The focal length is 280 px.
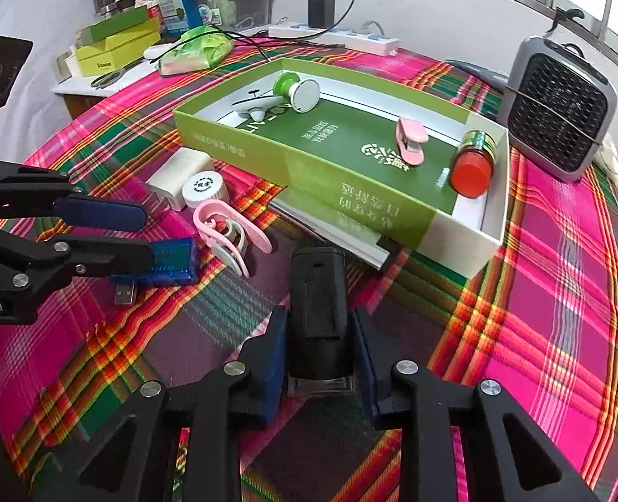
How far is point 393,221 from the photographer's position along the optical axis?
0.463ft

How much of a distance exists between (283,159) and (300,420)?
0.13 m

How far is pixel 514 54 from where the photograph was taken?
357mm

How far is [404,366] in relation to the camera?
0.07 metres

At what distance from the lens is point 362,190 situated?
138 mm

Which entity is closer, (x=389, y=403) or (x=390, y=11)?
(x=389, y=403)

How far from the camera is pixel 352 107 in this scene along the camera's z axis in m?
0.24

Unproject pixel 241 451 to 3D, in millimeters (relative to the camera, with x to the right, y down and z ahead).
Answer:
(-29, 84, 93)

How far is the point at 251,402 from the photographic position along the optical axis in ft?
0.23

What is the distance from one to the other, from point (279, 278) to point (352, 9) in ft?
2.25

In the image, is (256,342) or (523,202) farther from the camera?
(523,202)

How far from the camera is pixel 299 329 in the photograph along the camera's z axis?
107 mm

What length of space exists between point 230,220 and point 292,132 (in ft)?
0.35

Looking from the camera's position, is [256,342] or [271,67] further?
[271,67]

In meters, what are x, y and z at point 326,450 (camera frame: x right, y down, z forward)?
(0.006, 0.082, 0.094)

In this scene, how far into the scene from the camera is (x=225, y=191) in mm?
161

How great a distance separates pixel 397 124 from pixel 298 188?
11.1 cm
